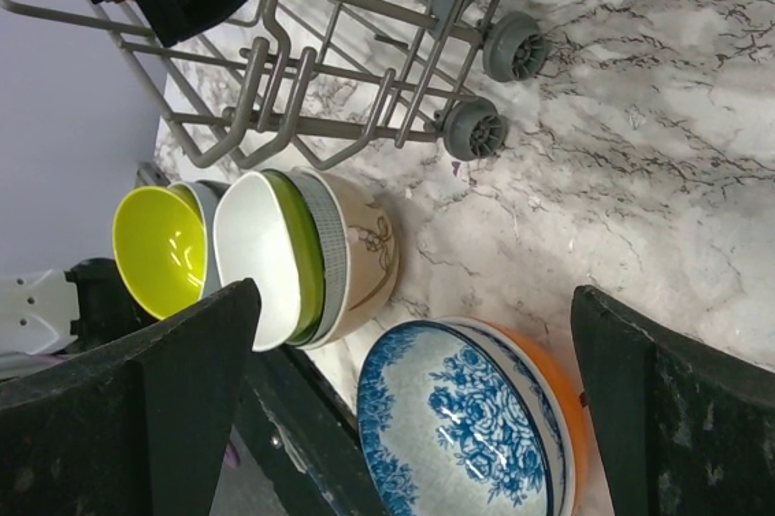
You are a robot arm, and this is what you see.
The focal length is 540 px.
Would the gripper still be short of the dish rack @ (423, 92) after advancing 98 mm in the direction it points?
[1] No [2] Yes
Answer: 2
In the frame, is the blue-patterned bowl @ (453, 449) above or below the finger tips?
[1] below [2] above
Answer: 1
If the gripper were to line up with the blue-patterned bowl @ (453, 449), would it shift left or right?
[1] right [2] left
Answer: 1
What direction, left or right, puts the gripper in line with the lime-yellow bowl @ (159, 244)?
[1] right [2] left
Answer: 2
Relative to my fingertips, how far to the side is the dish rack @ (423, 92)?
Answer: 2 mm right
